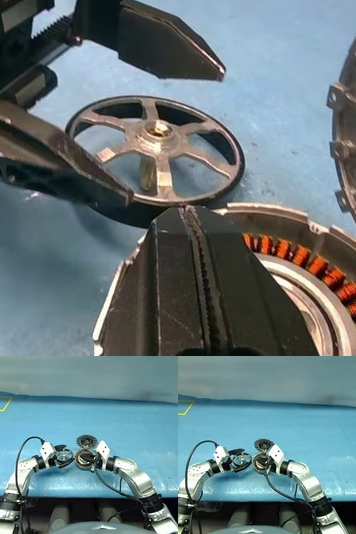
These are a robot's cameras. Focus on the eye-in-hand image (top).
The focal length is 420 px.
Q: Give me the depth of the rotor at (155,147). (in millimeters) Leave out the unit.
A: 193
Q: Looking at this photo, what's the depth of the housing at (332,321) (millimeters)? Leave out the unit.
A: 135
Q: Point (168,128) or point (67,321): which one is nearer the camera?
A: point (67,321)
